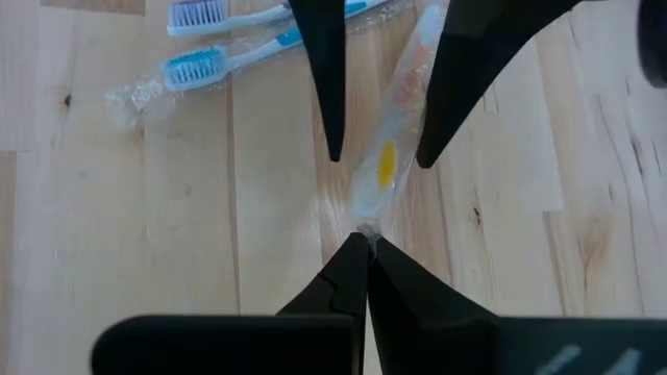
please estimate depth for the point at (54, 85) 16.2 cm.
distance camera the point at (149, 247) 16.1 cm.
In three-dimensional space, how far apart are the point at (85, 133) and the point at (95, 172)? 2.0 cm.
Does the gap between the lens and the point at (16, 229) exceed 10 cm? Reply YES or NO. YES.
